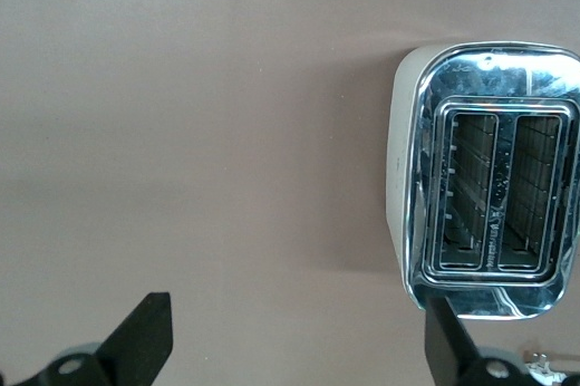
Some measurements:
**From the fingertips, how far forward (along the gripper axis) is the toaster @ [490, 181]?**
Close to 20.3 cm.

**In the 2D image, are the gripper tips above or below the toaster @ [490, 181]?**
The gripper tips appear below the toaster @ [490, 181] in the 2D image.

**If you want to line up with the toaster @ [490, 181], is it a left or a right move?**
Right!

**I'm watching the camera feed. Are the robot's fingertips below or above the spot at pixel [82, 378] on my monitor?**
In the photo, the robot's fingertips are above the spot at pixel [82, 378].

